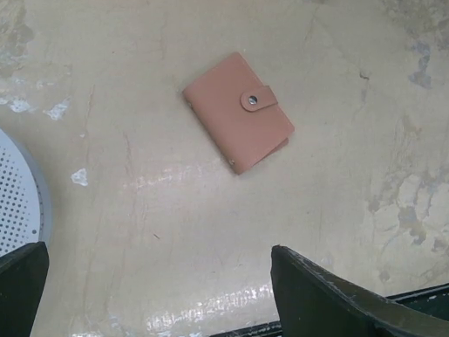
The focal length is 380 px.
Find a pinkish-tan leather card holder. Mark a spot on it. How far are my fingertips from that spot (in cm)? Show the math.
Where the fingertips would meet: at (157, 252), depth ≈ 14.8 cm
Pinkish-tan leather card holder: at (232, 100), depth ≈ 38.2 cm
Forward = object depth - fingertip depth = 38.2 - 14.8 = 23.4 cm
Right of the fingertips ≈ 6.4 cm
Down from the fingertips ≈ -11.6 cm
Total distance = √(forward² + right² + down²) = √(23.4² + 6.4² + (-11.6)²) = 26.9 cm
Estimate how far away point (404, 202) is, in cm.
43.6
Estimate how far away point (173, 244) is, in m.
0.384
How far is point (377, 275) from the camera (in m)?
0.425
